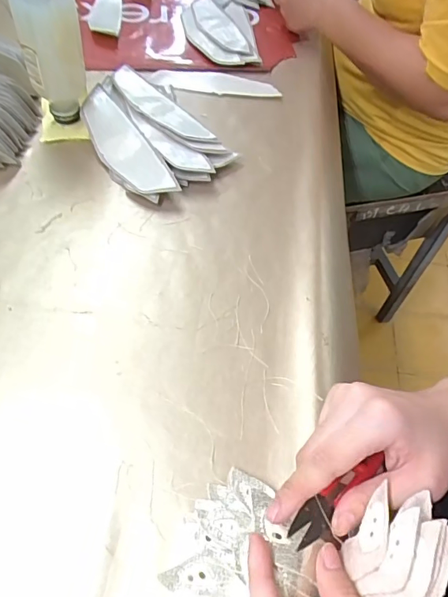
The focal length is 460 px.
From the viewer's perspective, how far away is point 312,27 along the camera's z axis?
64.8 centimetres

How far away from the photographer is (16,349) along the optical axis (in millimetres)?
372

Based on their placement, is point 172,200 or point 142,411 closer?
point 142,411

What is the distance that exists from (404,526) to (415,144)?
0.642 metres

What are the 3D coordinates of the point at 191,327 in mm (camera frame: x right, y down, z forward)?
(-28, 25, 394)

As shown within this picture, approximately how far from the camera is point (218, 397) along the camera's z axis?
36.2 cm

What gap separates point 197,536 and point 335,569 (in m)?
0.089

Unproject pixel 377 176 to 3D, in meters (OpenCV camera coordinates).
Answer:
(0.251, -0.200, 0.750)

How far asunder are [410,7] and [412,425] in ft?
1.981

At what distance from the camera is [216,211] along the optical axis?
476mm

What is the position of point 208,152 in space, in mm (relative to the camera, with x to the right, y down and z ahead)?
(-17, -158, 493)

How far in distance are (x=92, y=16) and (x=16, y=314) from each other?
1.705ft

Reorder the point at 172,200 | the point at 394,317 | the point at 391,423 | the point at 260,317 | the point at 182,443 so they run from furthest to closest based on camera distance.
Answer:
1. the point at 394,317
2. the point at 172,200
3. the point at 260,317
4. the point at 182,443
5. the point at 391,423

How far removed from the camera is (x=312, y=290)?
0.422 metres

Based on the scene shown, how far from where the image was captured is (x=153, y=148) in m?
0.491

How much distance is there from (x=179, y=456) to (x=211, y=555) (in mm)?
72

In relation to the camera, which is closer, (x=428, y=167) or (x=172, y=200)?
(x=172, y=200)

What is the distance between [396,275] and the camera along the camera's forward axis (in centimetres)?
115.3

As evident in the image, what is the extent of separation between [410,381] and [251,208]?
841 mm

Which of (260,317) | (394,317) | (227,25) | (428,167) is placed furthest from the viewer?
(394,317)

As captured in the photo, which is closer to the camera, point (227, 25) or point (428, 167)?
point (227, 25)

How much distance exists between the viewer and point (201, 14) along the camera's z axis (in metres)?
0.686

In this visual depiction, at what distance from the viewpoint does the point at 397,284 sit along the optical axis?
3.831 feet
